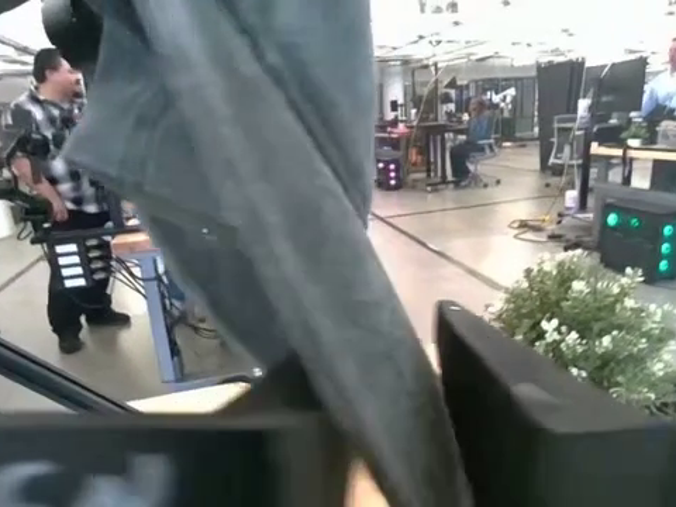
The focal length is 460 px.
Point (171, 466) and point (607, 85) differ in depth, and the closer of them is point (171, 466).
Point (164, 304) and point (672, 195) differ in depth, and the closer of them is point (164, 304).
Point (604, 261) and point (104, 352) differ in depth, and the closer of them is point (104, 352).
